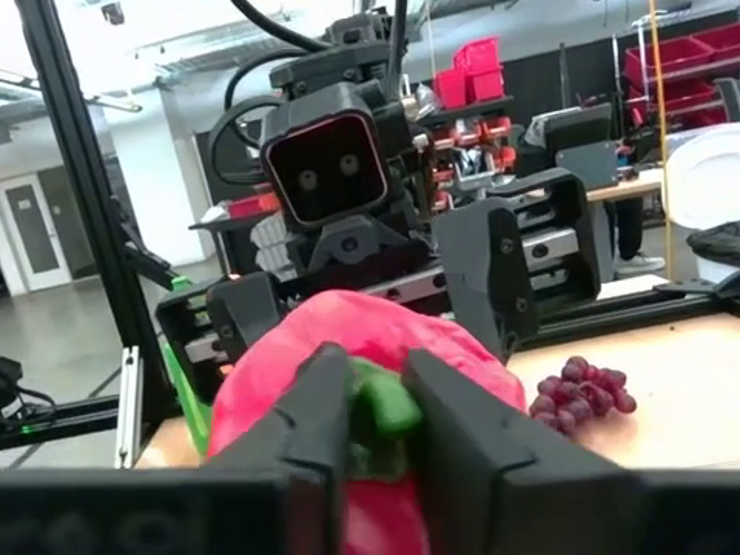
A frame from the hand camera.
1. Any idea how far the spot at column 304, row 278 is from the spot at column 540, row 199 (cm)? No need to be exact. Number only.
10
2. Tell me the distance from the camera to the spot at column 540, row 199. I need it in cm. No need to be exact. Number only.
20
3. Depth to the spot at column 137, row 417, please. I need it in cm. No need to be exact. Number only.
57
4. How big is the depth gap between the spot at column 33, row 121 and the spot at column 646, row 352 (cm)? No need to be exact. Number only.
397
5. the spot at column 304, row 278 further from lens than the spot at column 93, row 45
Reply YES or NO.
NO
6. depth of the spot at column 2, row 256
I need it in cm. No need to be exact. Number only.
472
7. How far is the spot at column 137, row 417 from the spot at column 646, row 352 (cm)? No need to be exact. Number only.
59
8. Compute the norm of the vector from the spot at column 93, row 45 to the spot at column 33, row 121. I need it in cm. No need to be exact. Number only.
102
